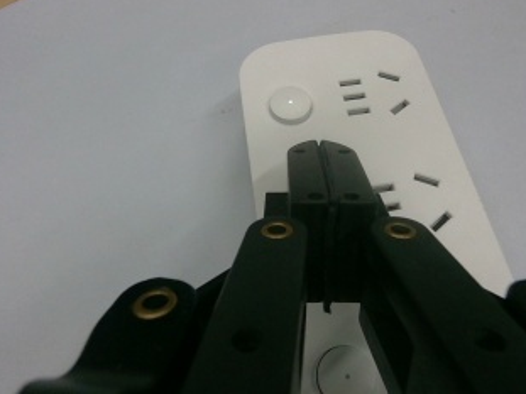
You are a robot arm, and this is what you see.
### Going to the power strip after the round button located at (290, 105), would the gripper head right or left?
right

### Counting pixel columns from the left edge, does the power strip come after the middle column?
yes

